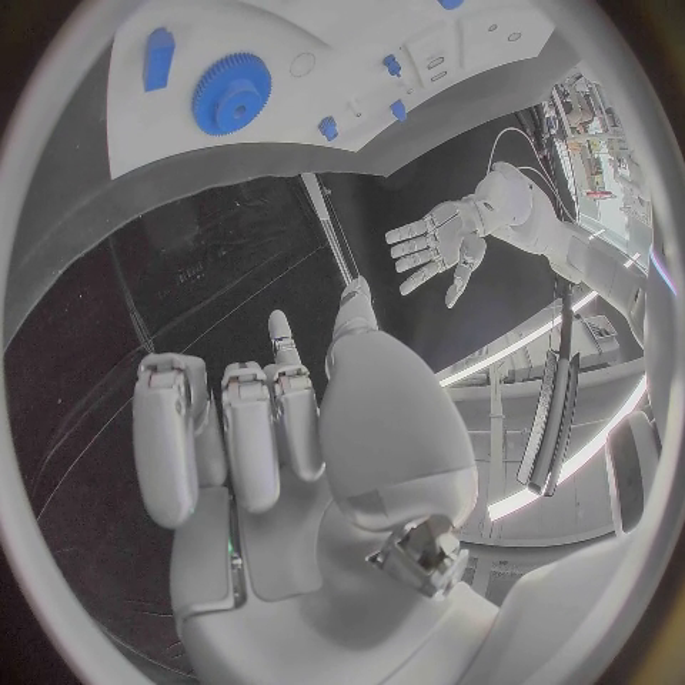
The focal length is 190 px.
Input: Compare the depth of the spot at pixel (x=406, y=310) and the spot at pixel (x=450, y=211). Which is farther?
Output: spot at pixel (x=406, y=310)
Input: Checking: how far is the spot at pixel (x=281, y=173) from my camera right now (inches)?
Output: 10.3
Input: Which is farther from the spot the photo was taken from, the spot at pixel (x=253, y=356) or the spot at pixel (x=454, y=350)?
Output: spot at pixel (x=454, y=350)
